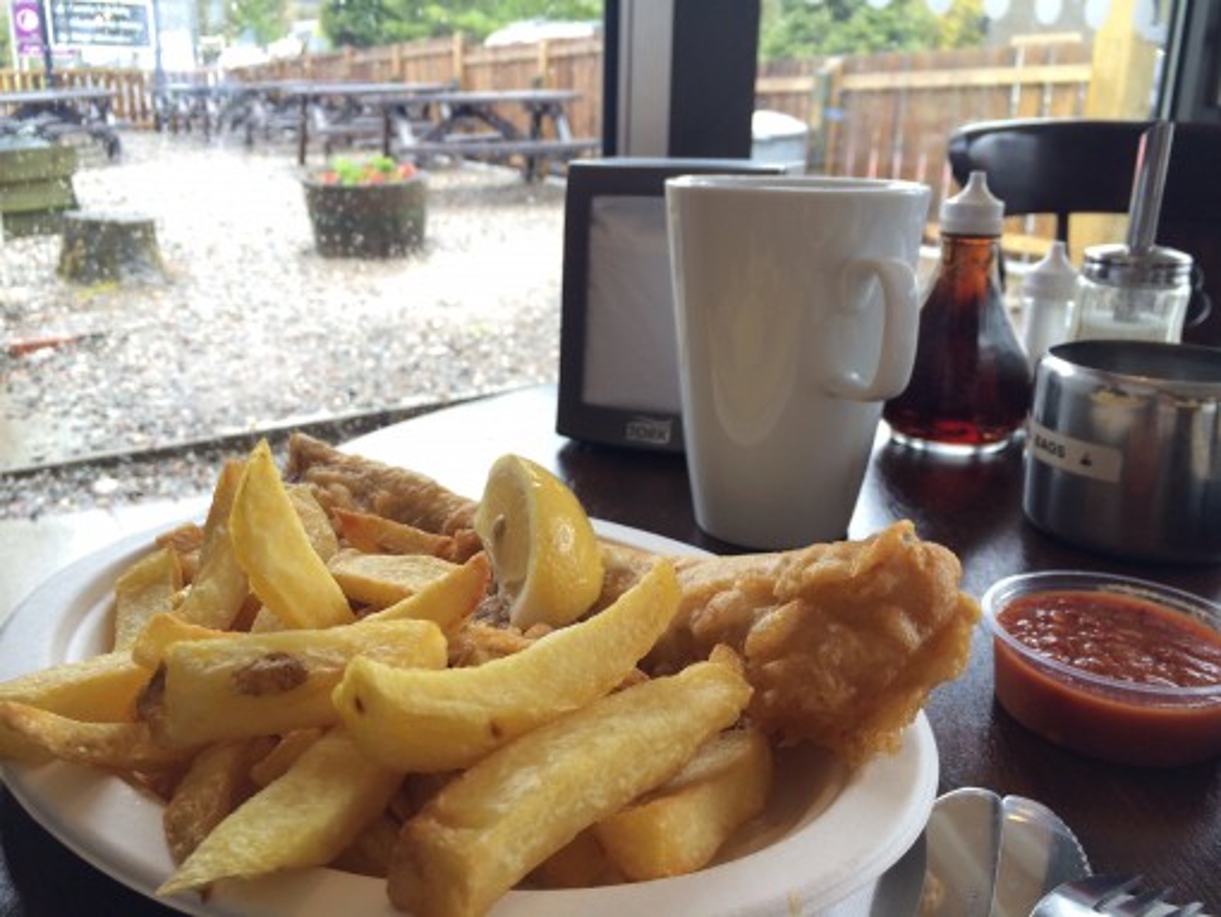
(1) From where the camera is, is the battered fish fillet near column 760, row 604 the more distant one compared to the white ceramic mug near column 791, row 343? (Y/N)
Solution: N
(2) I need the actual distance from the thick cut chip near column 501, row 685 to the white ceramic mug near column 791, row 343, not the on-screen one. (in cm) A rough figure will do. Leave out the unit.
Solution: 22
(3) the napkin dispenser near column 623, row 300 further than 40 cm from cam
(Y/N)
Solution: Y
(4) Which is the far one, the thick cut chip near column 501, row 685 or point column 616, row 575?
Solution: point column 616, row 575
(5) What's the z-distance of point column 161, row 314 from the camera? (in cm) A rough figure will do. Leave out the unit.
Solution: 113
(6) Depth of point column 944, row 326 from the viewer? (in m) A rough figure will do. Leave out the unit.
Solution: 0.75
